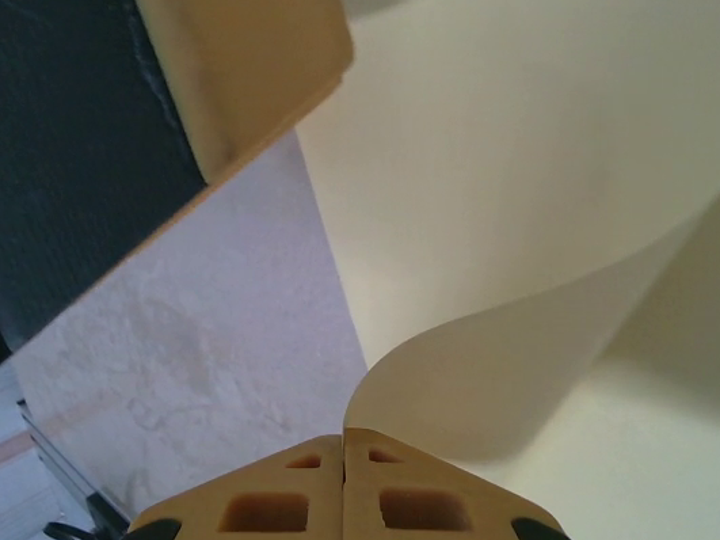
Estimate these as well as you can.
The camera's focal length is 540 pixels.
Distance from camera: which is greater, the point at (289,258) or the point at (301,510)?
Answer: The point at (289,258)
Pick the farther one: the point at (594,280) or the point at (574,532).
Answer: The point at (574,532)
what is distance of the point at (583,295) to the camera
Answer in inches. Round it.
Answer: 4 inches
